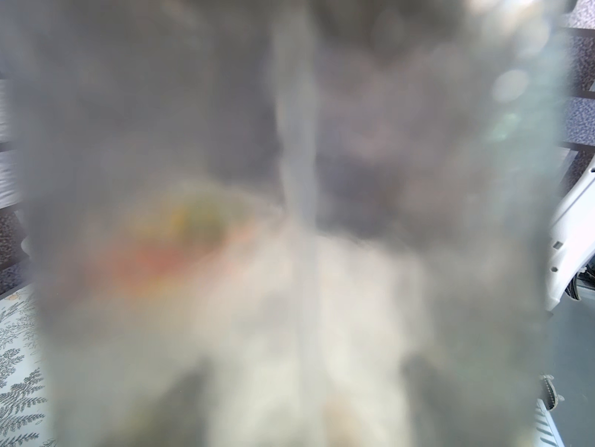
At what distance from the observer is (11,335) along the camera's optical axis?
0.39m

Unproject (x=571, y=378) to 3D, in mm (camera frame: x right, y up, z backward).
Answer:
(435, -230, -380)

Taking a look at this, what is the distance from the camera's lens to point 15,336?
38.4 centimetres

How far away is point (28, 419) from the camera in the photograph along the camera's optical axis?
30.0cm

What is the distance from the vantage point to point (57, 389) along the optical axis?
297 millimetres

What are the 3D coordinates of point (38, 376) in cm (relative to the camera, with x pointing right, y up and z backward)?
(-33.7, -18.5, -33.9)

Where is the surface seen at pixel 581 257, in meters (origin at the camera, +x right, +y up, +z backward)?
(0.326, -0.036, -0.274)

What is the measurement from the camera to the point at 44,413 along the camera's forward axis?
1.002 feet

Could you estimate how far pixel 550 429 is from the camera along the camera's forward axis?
0.32m

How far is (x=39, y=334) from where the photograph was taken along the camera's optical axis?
0.35 metres

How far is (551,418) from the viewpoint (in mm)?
332

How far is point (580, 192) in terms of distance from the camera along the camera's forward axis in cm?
27.5
